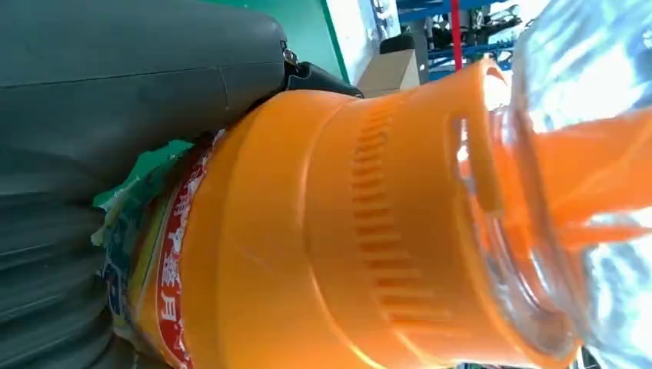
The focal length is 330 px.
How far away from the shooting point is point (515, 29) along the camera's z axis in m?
3.332

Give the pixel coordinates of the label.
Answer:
(172,254)
